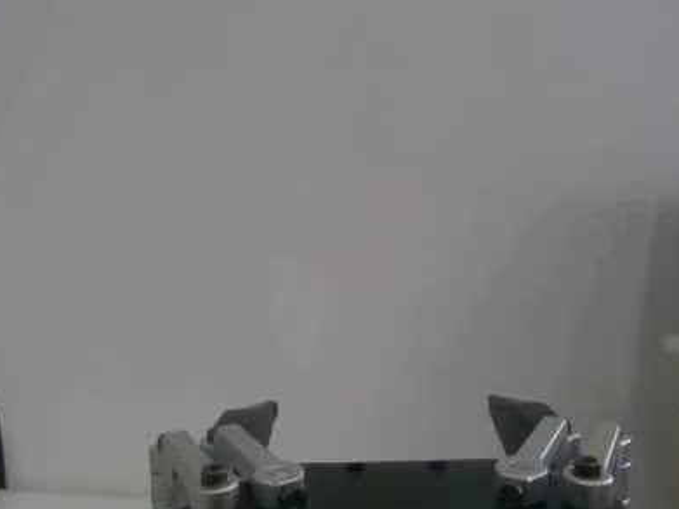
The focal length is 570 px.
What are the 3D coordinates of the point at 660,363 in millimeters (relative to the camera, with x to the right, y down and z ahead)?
(377, 128, 642)

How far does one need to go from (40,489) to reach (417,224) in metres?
0.427

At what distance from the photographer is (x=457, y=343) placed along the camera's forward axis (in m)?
0.592

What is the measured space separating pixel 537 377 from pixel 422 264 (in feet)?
0.590

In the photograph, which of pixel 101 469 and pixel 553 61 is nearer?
pixel 101 469

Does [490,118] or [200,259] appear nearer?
[200,259]

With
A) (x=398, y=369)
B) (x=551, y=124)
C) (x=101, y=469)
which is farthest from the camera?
(x=551, y=124)

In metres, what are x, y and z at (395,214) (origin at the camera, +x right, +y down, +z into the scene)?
(0.058, -0.040, 0.589)

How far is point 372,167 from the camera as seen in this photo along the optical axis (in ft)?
1.927

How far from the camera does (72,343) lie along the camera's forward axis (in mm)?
519

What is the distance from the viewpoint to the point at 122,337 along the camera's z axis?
1.730 feet

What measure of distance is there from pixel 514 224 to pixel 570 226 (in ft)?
0.230

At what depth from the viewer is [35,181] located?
0.524 metres

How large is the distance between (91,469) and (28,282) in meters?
0.176

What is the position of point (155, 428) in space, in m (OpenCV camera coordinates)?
(-0.169, 0.160, 0.526)

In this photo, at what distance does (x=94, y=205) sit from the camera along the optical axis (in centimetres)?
53.2

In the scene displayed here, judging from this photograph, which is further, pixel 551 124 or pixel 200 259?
pixel 551 124

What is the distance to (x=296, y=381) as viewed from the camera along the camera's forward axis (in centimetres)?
55.5

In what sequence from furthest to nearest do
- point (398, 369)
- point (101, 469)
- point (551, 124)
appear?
point (551, 124), point (398, 369), point (101, 469)

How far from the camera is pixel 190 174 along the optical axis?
0.550 meters

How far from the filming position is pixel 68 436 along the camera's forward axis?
51.2cm

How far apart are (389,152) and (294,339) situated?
0.213 m

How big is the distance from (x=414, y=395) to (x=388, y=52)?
35.1cm
